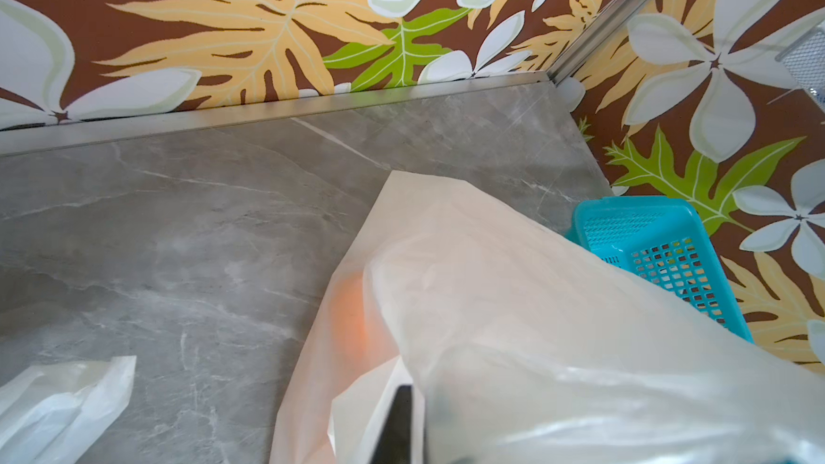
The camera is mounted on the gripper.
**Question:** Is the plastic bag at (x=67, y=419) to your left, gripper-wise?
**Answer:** yes

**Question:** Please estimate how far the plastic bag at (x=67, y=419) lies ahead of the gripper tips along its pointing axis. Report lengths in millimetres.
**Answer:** ~23 millimeters

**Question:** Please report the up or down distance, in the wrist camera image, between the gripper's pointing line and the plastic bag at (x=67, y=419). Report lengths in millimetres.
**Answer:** 40 millimeters down

